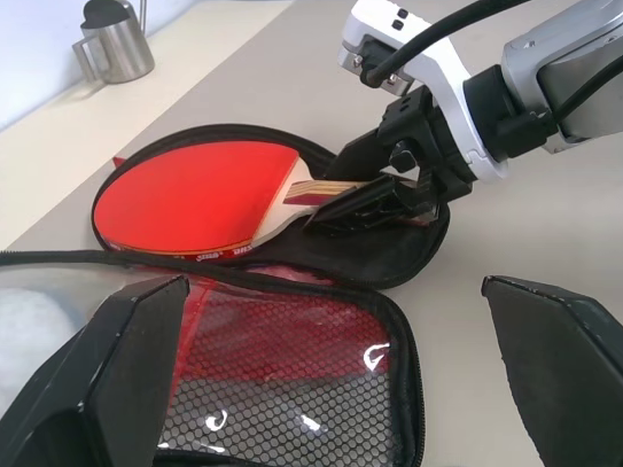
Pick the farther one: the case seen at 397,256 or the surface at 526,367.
the case seen at 397,256
